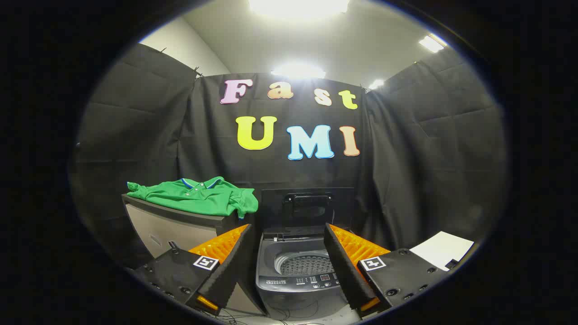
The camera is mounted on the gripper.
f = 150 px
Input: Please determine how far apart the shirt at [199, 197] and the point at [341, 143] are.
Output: 1108 mm
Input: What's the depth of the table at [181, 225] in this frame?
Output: 234 mm
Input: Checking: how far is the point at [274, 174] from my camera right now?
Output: 1077 mm
